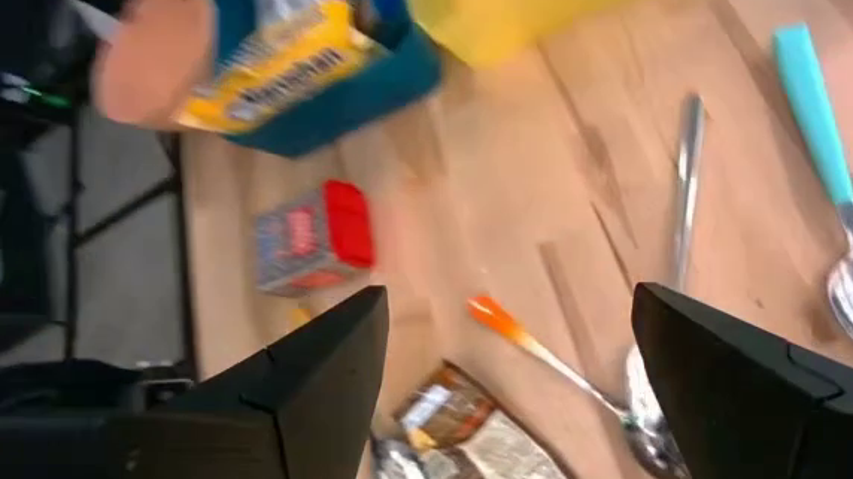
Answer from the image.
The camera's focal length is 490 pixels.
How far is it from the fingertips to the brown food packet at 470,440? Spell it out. Twenty-two centimetres.
